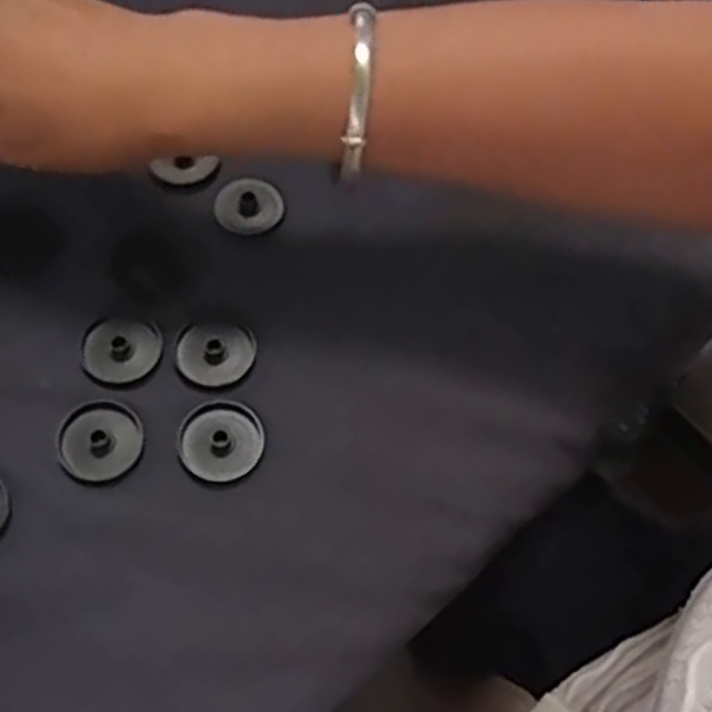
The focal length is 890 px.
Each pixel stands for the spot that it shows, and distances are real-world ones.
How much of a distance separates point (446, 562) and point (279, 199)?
0.573ft

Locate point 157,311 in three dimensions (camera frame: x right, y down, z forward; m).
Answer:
(-0.084, -0.019, 0.375)

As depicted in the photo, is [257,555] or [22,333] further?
[22,333]

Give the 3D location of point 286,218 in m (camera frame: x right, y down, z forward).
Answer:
(-0.031, -0.061, 0.400)

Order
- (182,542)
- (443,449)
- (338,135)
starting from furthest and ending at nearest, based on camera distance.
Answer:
(443,449) > (182,542) > (338,135)

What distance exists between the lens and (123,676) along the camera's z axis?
1.014 ft

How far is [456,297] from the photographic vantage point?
38.6 centimetres

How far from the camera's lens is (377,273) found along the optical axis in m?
0.39

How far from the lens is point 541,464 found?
0.37m

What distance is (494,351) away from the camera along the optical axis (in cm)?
38.2

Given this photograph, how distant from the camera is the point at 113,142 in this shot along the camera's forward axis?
12.45 inches

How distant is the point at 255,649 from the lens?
1.051 ft

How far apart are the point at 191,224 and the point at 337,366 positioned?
0.309 ft

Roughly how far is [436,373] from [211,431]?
9.7cm

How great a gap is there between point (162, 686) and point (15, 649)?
0.05 metres

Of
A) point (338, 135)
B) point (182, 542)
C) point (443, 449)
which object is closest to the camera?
point (338, 135)

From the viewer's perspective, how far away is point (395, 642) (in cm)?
33.0

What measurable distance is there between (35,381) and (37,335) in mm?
21

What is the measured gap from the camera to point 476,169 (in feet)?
1.01

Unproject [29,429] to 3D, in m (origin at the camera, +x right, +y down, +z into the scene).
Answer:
(-0.131, 0.030, 0.350)

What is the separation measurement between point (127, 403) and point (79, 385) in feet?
0.07

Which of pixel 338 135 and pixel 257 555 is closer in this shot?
pixel 338 135

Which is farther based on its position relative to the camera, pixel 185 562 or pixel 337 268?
pixel 337 268
